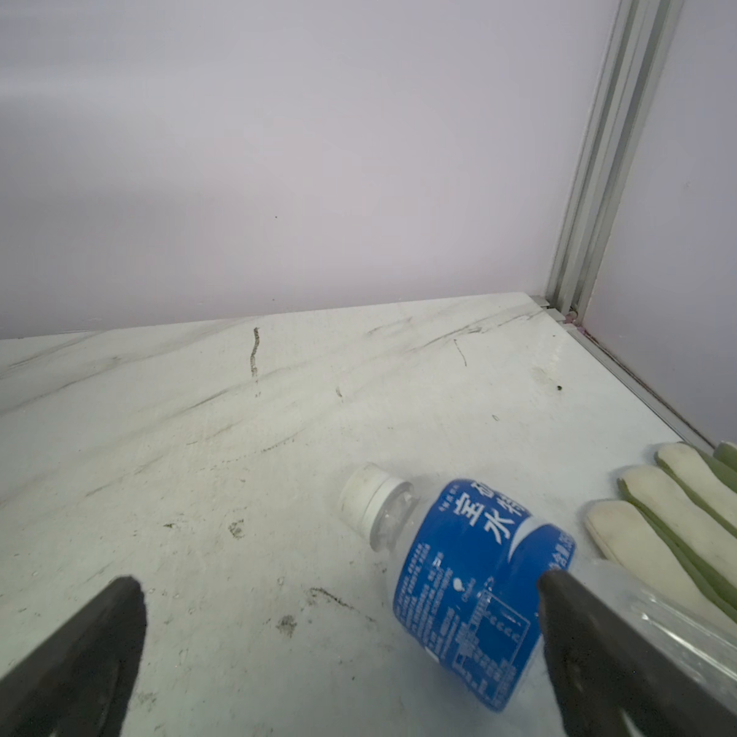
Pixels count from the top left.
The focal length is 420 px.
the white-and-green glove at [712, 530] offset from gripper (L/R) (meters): right: 0.185
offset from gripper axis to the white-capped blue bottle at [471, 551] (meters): right: 0.049, down: 0.036
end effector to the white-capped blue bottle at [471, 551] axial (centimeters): 4.0
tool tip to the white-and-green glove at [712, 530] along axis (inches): 3.2
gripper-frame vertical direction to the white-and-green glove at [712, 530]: down
